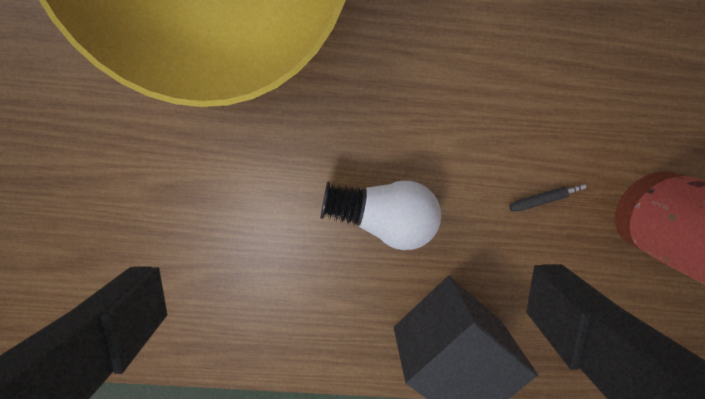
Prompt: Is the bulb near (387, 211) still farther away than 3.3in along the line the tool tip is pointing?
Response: Yes

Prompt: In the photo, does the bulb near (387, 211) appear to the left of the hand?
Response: No

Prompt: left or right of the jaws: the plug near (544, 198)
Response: right

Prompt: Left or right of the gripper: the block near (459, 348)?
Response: right

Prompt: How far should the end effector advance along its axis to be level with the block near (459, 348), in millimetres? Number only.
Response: 94

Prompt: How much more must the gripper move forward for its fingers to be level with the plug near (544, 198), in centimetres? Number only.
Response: 15.0

